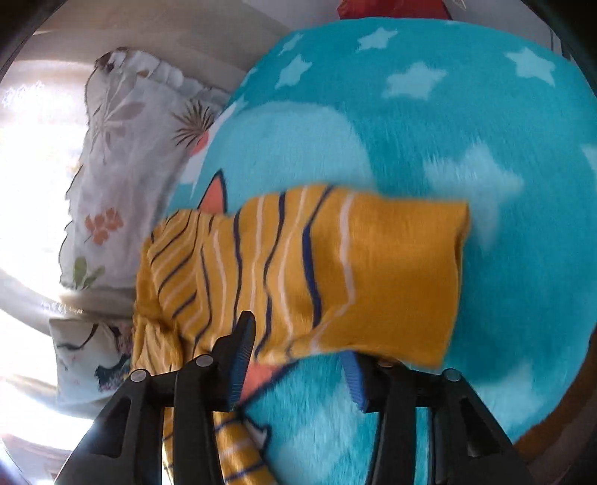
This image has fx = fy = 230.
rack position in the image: rack not visible
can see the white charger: false
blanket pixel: (x=448, y=131)
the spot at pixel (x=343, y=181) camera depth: 13.8 centimeters
